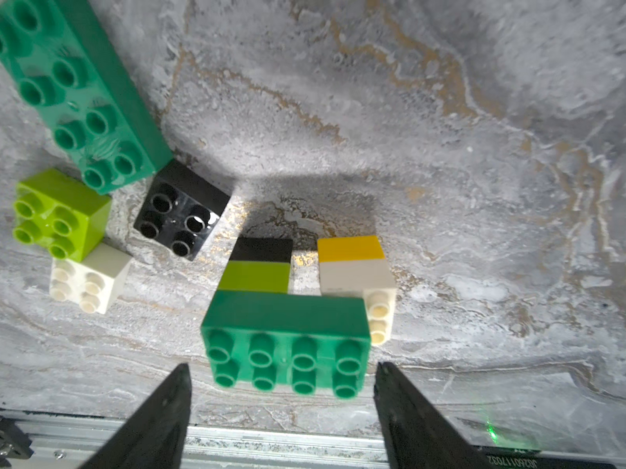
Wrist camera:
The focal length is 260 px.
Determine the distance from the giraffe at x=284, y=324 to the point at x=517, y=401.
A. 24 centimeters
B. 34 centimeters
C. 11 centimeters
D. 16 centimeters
A
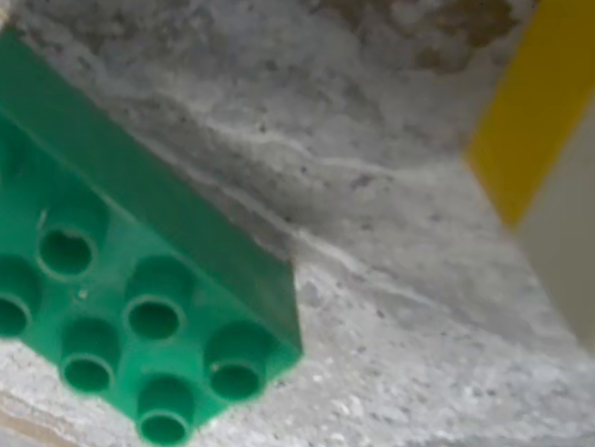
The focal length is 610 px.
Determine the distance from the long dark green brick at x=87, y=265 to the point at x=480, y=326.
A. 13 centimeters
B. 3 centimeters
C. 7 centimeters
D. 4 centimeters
C
